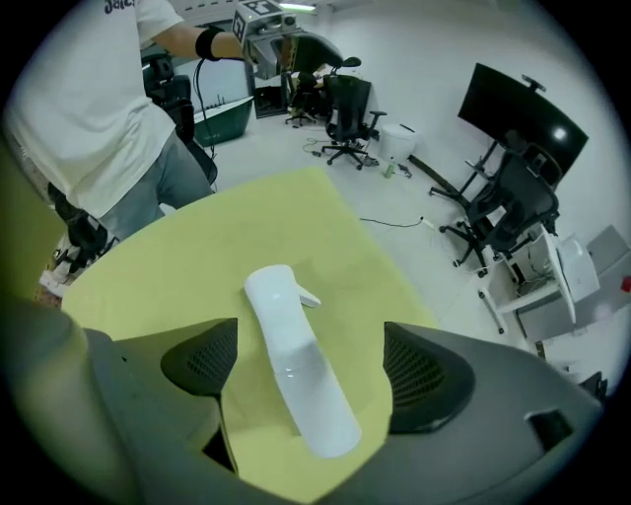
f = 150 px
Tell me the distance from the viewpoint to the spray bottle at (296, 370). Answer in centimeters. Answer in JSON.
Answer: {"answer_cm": 11.0}
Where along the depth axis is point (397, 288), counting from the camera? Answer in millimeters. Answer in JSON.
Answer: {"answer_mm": 205}
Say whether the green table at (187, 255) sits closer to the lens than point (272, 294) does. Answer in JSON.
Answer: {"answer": false}
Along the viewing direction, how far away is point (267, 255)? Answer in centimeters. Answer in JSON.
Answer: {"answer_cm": 22.3}
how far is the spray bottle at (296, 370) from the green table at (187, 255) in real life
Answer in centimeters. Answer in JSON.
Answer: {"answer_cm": 24.3}
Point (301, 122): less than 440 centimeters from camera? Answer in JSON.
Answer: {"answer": true}
